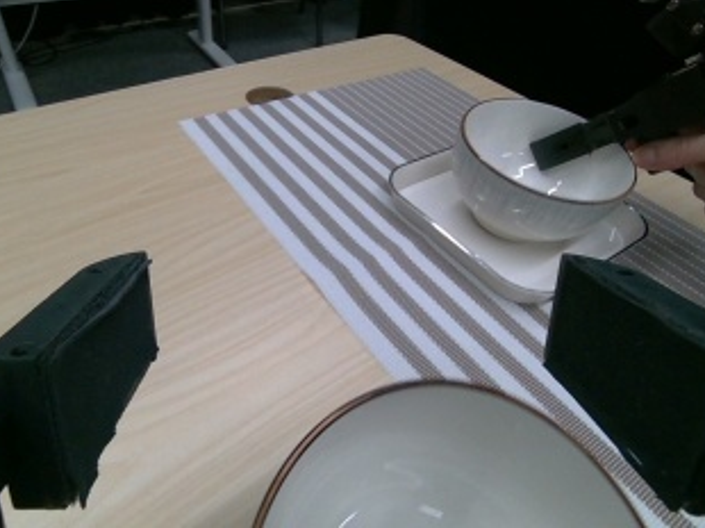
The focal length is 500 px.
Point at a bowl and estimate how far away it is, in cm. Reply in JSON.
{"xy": [533, 203], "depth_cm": 30.2}
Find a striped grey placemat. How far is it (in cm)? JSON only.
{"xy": [305, 151], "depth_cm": 43.1}
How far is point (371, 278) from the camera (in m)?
0.325
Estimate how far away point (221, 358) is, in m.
0.273
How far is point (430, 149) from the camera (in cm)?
44.7
